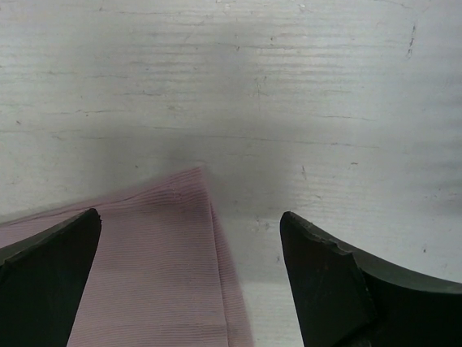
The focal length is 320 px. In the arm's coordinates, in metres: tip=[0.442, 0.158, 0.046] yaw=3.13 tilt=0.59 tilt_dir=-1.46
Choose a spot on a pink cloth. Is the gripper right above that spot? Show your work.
Pink cloth: pixel (161, 311)
Going straight down, the gripper lands at: (195, 198)
Offset right in the picture ≈ -0.022 m
Offset up in the picture ≈ -0.081 m
Picture right, in the arm's axes = (cos(yaw), sin(yaw)) = (cos(3.13), sin(3.13)) = (-1.000, 0.012)
Picture up, in the arm's axes = (-sin(yaw), cos(yaw)) = (-0.012, -1.000)
Move = offset right × picture right + offset up × picture up = -0.022 × (-1.000, 0.012) + (-0.081) × (-0.012, -1.000) = (0.023, 0.081) m
New position = tip + move = (0.442, 0.158) + (0.023, 0.081) = (0.465, 0.239) m
Length of the move = √(0.023² + 0.081²) = 0.084 m
Lined up (within 0.02 m)? 0.084 ≥ 0.02, so no
